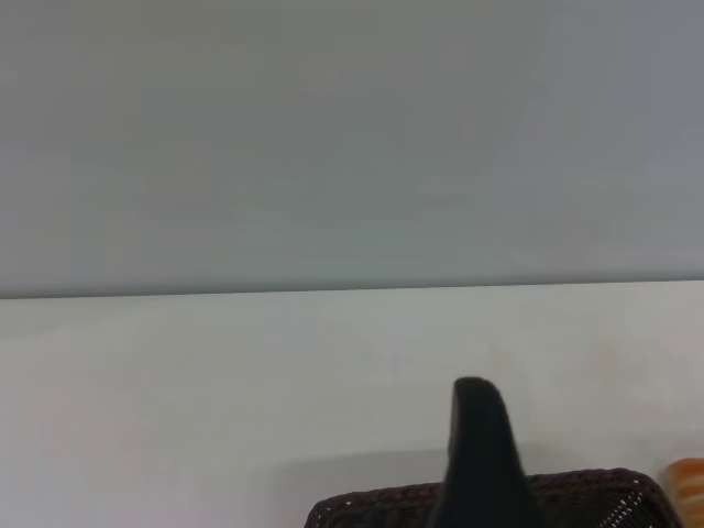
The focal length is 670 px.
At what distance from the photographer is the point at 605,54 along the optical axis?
1.863ft

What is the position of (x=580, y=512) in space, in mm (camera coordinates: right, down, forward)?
(183, 199, 564)

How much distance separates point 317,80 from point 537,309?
0.401 meters

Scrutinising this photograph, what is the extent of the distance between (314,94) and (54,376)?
0.360m

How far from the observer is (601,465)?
669 millimetres

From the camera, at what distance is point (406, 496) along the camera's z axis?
0.504 m

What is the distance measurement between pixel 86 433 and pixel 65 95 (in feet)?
0.969

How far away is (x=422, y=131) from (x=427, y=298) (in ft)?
0.772

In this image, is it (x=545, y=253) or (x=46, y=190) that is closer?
(x=46, y=190)

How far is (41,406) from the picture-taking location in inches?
24.37

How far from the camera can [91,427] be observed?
614mm

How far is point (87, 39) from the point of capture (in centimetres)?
48.7

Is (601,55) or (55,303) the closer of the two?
(601,55)

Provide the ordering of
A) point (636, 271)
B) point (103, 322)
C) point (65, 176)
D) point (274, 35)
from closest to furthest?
point (274, 35) → point (65, 176) → point (103, 322) → point (636, 271)

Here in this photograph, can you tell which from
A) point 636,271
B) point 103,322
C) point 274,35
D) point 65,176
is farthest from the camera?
point 636,271

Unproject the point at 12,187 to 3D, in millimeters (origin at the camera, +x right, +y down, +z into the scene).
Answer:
(-298, -73, 584)

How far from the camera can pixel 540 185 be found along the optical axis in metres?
0.685

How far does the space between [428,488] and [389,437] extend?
0.145 m

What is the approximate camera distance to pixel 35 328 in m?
0.671

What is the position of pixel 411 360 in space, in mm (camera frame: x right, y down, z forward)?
(56, 94, 718)

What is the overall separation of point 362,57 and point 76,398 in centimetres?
40.1

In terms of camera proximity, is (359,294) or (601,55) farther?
(359,294)

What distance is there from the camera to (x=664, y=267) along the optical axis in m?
0.842
